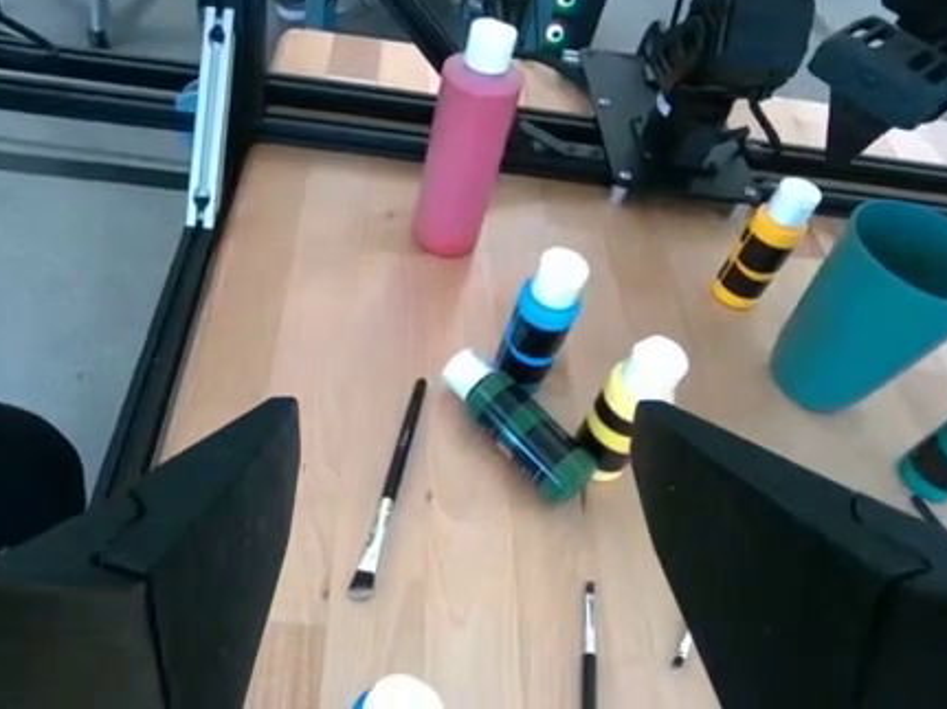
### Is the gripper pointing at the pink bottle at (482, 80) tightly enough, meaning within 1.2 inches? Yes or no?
no

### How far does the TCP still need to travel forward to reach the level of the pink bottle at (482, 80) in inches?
13.5

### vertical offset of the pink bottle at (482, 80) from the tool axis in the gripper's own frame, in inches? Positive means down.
-1.3

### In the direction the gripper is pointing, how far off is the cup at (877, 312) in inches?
10.6

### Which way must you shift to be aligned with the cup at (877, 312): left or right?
right

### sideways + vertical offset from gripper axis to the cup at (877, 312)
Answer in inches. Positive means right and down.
9.8, 3.3

